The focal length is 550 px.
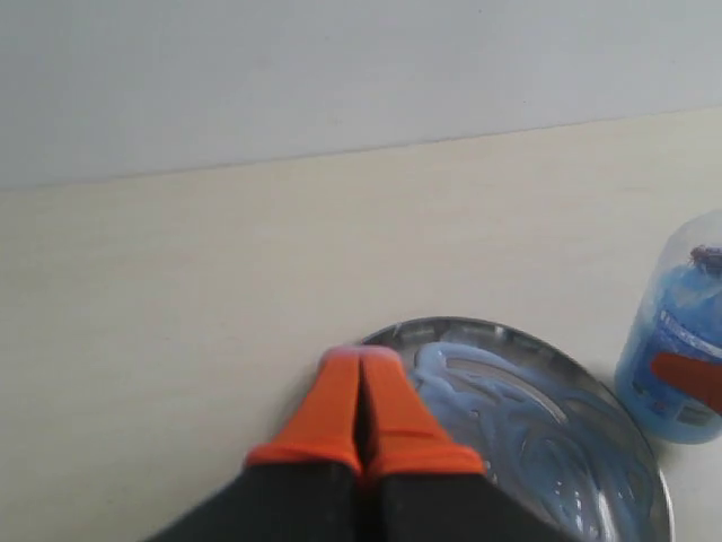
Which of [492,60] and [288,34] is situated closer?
[288,34]

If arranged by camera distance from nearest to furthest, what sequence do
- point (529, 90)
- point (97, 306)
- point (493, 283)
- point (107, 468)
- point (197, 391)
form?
1. point (107, 468)
2. point (197, 391)
3. point (97, 306)
4. point (493, 283)
5. point (529, 90)

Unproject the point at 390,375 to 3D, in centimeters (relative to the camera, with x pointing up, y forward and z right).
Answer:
(-2.5, 10.5, 0.6)

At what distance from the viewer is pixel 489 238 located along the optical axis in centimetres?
57.1

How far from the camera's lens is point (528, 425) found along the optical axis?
1.380 ft

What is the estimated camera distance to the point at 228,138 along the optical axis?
1.985ft

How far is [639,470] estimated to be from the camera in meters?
0.395

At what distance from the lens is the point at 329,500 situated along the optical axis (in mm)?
66

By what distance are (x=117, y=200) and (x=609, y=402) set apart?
1.623 feet

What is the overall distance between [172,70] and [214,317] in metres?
0.243

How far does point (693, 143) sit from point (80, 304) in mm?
735

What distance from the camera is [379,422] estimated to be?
8.9 cm

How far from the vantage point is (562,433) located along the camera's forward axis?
1.371ft

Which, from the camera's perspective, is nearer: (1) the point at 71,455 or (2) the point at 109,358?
(1) the point at 71,455

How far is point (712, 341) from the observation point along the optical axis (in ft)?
1.105

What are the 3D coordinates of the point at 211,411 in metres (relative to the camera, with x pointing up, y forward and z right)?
(-0.123, 0.414, -0.109)

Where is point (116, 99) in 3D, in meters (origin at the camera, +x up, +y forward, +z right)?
(0.140, 0.539, -0.233)

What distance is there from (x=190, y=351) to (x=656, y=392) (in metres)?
0.348

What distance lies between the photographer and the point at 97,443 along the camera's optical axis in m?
0.392

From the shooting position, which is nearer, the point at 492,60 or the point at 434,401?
the point at 434,401

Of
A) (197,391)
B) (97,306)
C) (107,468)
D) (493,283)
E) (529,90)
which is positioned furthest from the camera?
(529,90)

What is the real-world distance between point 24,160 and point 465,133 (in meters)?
0.491
